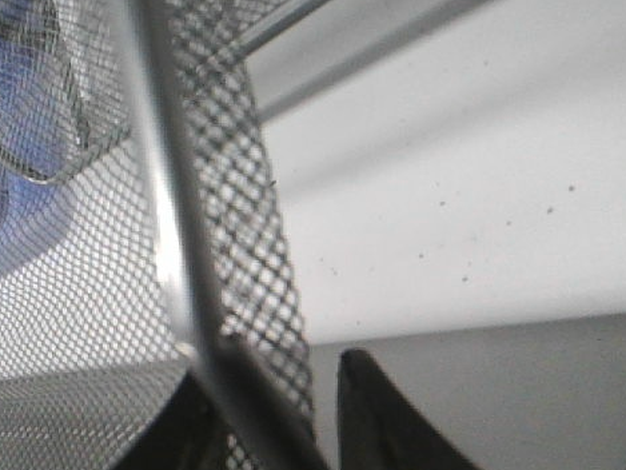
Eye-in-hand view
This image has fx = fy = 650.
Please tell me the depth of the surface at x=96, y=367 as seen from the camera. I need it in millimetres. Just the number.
211
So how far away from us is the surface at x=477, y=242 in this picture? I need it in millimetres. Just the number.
170
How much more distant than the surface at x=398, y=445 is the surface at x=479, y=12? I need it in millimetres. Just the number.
76
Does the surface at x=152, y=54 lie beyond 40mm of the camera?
Yes
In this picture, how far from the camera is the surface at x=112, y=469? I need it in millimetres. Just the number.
80
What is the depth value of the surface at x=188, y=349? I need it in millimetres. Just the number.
83
